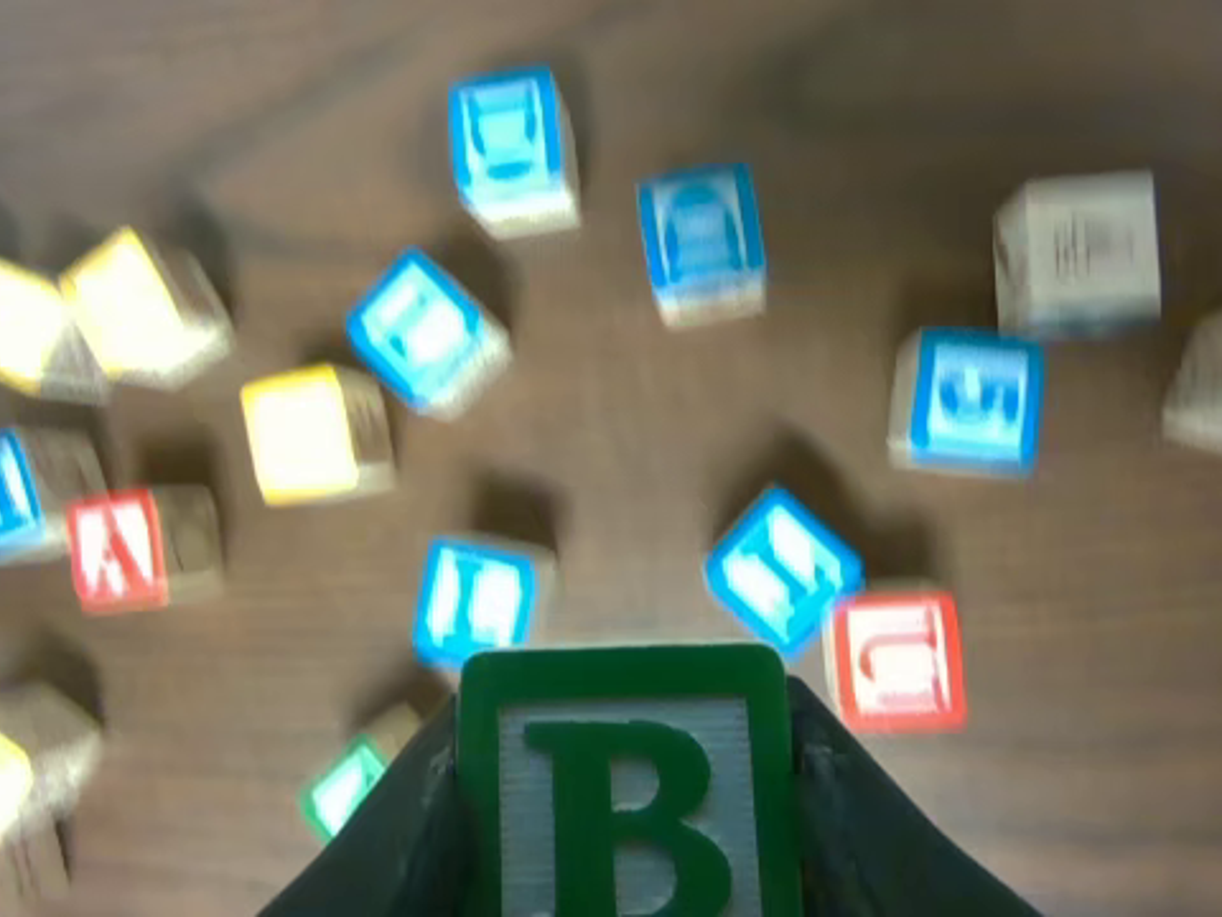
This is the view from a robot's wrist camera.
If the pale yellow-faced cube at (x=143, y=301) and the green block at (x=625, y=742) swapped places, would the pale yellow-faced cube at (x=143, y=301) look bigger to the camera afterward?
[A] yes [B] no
[A]

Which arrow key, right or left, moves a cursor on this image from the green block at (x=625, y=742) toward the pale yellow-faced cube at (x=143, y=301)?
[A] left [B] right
[A]

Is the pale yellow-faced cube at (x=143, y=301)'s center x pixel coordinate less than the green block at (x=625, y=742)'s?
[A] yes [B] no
[A]

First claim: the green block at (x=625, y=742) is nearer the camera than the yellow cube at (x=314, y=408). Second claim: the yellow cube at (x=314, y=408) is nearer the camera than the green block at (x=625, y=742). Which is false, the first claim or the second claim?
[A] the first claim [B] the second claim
[B]

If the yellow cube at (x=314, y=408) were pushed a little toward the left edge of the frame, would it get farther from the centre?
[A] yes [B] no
[A]

